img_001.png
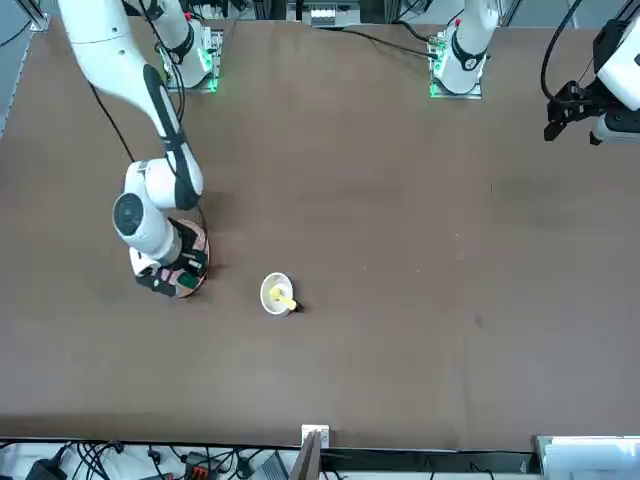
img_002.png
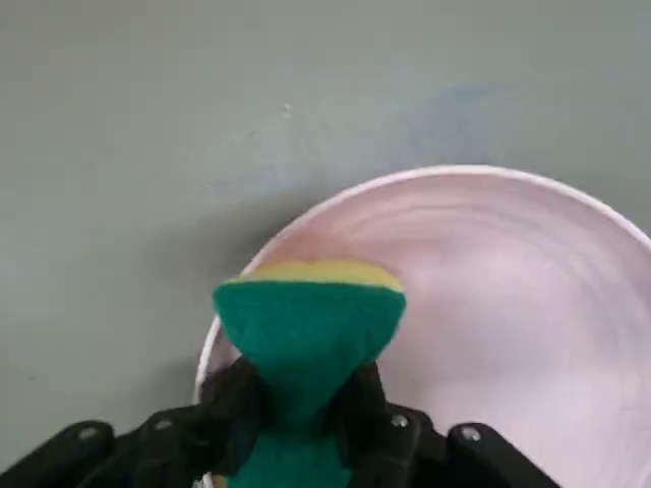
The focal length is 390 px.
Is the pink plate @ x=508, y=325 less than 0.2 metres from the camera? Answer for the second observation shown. Yes.
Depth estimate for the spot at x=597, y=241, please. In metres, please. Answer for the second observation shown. 0.148 metres.
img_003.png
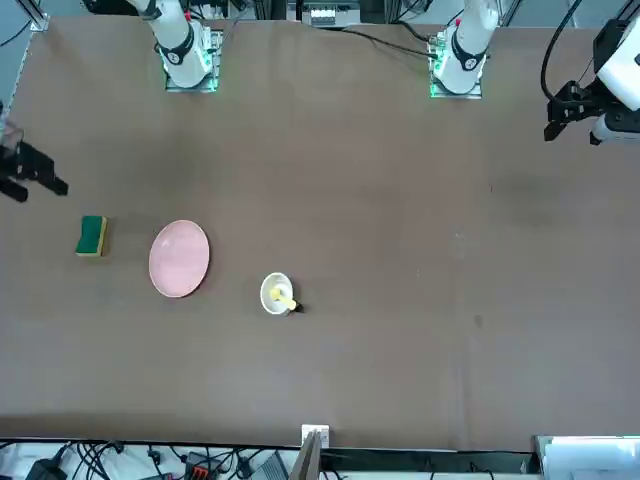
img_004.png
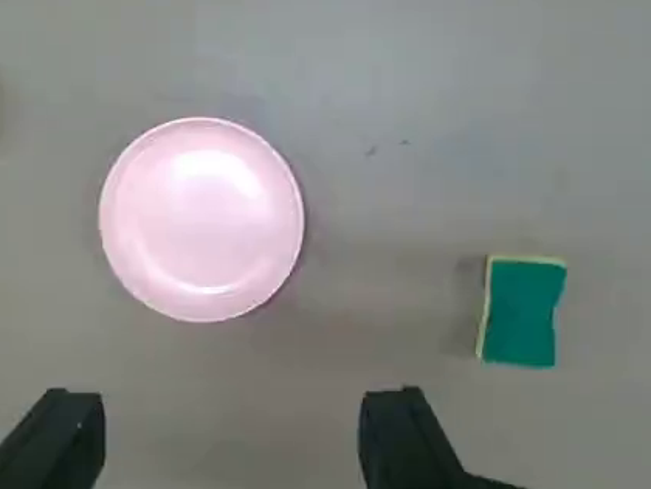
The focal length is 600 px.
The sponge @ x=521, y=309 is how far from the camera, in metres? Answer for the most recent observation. 0.577 metres.
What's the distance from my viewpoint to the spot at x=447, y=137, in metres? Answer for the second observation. 0.160 metres.
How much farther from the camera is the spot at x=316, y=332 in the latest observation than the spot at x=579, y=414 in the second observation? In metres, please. 0.445 metres.
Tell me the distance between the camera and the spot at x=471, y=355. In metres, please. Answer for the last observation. 0.615 metres.
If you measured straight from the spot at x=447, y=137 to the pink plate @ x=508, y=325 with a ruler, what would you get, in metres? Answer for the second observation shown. 0.084 metres.
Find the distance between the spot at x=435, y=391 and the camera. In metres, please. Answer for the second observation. 0.171 metres.
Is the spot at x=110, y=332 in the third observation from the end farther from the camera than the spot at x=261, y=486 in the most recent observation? No.
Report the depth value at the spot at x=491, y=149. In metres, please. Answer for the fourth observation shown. 0.582 metres.
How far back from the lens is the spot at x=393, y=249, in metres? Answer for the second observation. 0.163 metres.
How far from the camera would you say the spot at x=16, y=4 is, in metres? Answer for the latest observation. 0.559 metres.
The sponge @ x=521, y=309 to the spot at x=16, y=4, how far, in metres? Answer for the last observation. 0.573 metres.
